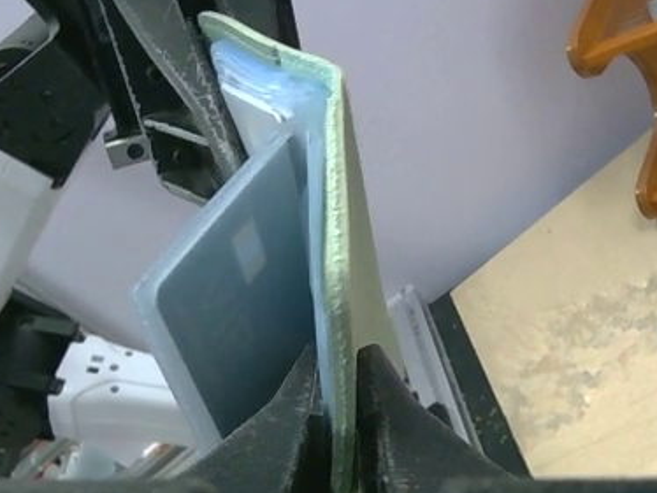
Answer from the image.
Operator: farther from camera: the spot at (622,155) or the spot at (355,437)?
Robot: The spot at (622,155).
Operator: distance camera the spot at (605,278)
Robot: 60.9 centimeters.
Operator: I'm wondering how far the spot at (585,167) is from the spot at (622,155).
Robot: 5.7 centimeters.
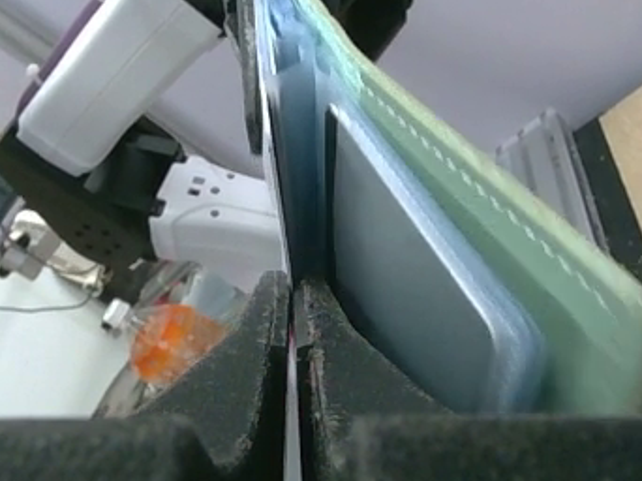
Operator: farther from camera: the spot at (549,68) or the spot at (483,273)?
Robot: The spot at (549,68).
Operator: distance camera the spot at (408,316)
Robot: 11.1 centimeters.
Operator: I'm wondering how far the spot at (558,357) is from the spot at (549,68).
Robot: 69.9 centimeters.
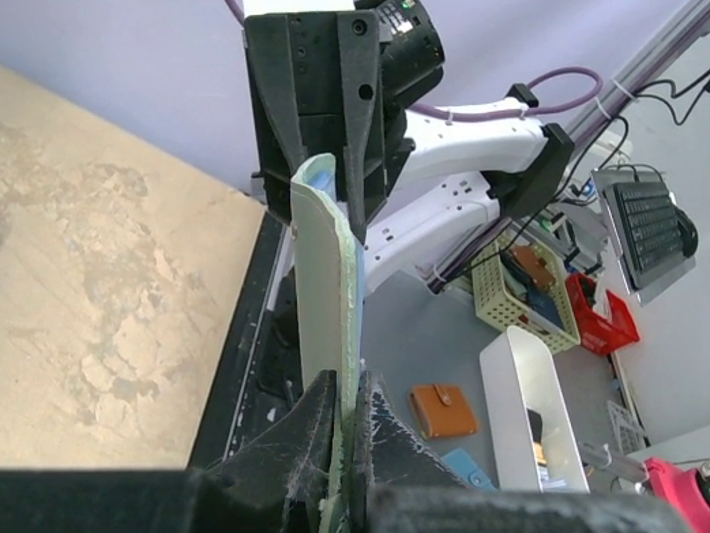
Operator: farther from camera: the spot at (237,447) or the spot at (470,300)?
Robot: The spot at (470,300).
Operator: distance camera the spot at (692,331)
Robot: 266.4 centimeters.
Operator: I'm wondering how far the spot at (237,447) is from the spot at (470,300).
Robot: 59.0 centimeters.
